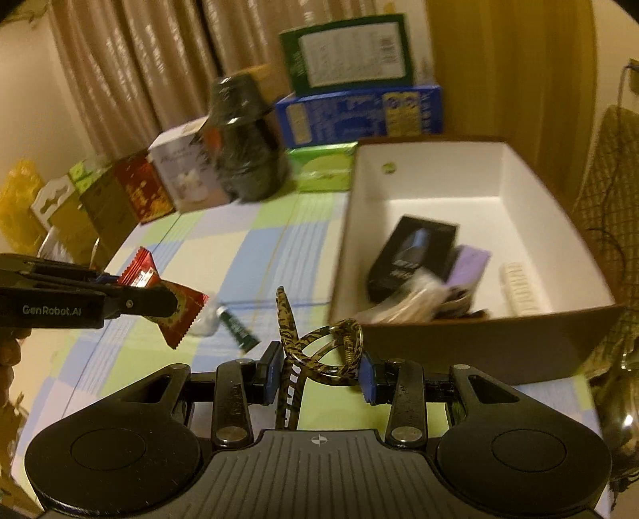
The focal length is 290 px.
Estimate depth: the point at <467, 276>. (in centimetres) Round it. 32
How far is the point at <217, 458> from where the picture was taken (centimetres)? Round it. 5
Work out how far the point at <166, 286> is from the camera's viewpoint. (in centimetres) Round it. 19
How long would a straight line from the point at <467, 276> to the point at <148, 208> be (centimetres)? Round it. 67
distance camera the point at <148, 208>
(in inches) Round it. 24
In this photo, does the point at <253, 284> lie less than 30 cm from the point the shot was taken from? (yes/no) No
